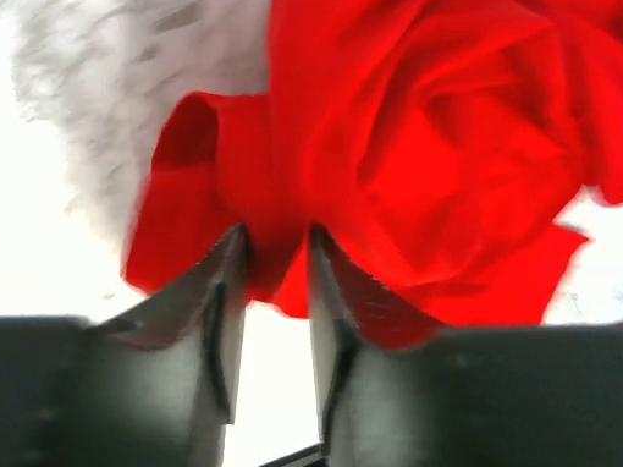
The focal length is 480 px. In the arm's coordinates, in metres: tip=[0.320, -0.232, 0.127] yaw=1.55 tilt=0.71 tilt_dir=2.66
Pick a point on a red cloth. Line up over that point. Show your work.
Red cloth: pixel (448, 99)
Where the gripper would land: (237, 198)
Gap right in the picture ≈ 0.141 m
Gap up in the picture ≈ 0.028 m
Picture right, in the arm's axes = (cos(yaw), sin(yaw)) = (cos(1.55), sin(1.55)) = (0.021, 1.000)
Picture up, in the arm's axes = (-sin(yaw), cos(yaw)) = (-1.000, 0.021)
Move = gap right × picture right + gap up × picture up = 0.141 × (0.021, 1.000) + 0.028 × (-1.000, 0.021) = (-0.025, 0.142) m
Target = tip + move = (0.320, -0.232) + (-0.025, 0.142) = (0.295, -0.090) m
Distance to move = √((-0.025)² + 0.142²) = 0.144 m
Lined up before the move (within 0.02 m)? 0.144 ≥ 0.02, so no
